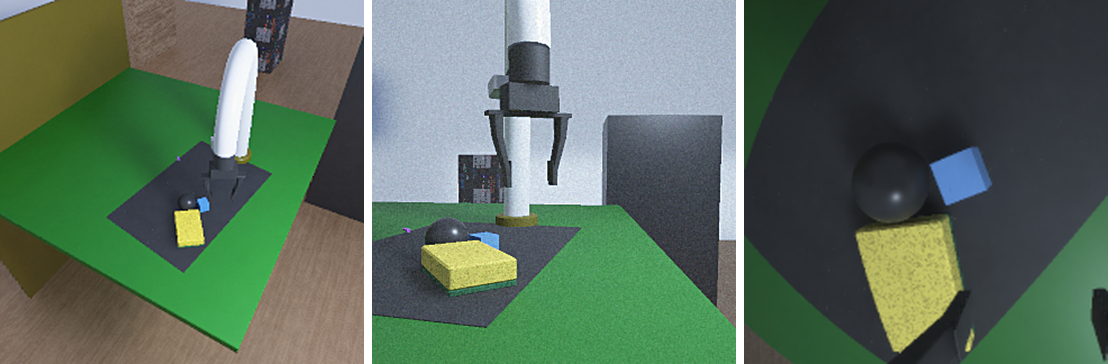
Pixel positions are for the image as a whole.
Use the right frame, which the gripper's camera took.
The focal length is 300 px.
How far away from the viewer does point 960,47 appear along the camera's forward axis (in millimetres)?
220

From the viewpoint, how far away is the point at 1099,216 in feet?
0.654

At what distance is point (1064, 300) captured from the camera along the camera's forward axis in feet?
0.708

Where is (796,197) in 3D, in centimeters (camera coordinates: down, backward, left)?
(1.1, -28.7, 13.1)

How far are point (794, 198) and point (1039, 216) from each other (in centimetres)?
23.1

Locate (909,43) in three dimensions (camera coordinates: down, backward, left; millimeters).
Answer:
(-111, -233, 21)

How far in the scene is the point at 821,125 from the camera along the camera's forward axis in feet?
0.879

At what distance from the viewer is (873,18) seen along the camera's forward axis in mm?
242

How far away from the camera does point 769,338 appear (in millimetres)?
347

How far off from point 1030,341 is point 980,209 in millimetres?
129

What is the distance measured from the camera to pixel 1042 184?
21.1cm

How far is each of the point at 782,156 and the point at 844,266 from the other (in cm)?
12.5

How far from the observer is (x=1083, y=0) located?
18.4cm
